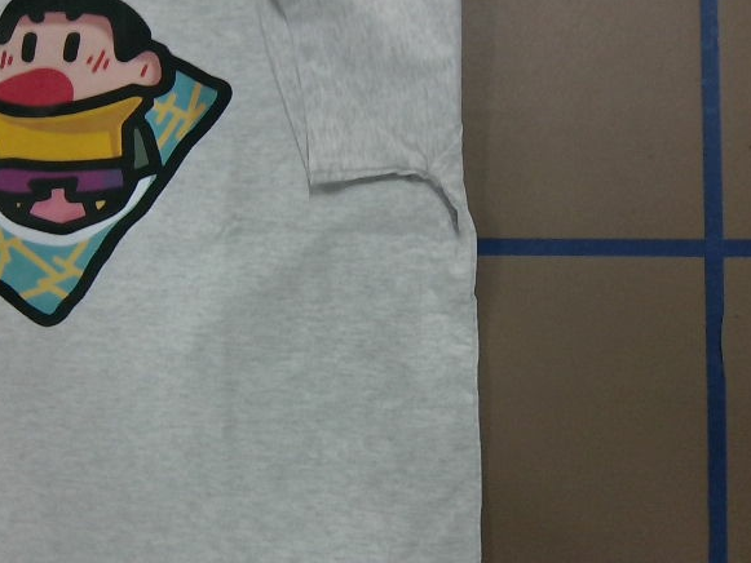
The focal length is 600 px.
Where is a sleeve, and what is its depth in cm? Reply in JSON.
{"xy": [362, 17], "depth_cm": 34.6}
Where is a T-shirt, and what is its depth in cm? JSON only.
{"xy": [226, 349], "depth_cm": 34.6}
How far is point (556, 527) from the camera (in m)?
0.325
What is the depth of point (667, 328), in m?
0.329
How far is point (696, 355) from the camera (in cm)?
32.7
